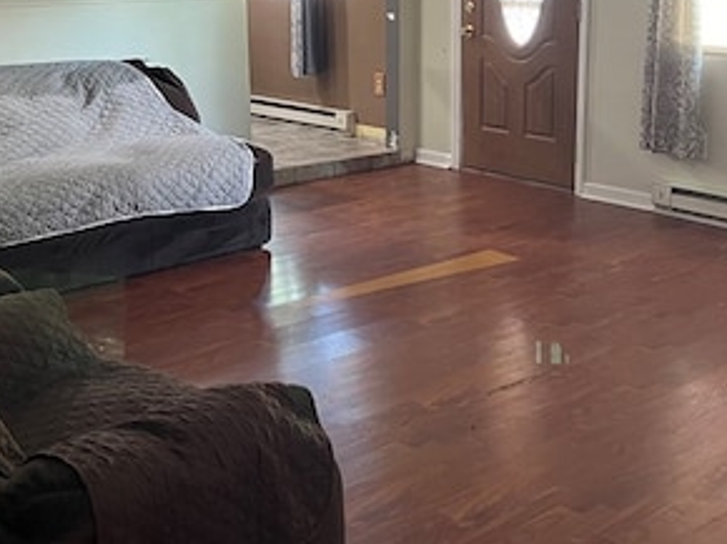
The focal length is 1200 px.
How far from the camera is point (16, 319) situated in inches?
111

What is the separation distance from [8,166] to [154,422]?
9.74 feet

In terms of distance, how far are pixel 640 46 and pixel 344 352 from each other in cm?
276

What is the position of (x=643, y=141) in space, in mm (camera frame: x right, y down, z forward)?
(1429, -665, 6029)

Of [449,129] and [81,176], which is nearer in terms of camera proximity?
[81,176]

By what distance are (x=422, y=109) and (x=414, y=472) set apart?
4.27 meters

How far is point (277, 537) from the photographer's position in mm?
2243

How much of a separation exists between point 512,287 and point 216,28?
2424mm

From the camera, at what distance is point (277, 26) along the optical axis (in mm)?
8492

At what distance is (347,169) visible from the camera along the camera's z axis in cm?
702

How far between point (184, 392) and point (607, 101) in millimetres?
4244

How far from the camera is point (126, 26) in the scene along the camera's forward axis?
19.6ft

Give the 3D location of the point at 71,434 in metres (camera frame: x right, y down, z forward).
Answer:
(-0.58, 0.32, 2.43)

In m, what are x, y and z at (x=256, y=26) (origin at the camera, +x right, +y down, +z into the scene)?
(-0.78, -1.80, 8.68)

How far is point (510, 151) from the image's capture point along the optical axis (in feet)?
22.5

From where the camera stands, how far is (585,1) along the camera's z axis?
617cm

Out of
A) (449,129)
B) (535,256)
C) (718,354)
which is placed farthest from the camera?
(449,129)

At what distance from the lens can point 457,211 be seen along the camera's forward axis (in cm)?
614

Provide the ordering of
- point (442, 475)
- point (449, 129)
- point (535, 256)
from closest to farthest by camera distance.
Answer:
point (442, 475) < point (535, 256) < point (449, 129)

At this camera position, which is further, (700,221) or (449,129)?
(449,129)

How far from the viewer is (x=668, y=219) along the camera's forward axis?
19.5 ft

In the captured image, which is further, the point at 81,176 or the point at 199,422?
the point at 81,176

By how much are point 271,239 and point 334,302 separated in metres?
1.02
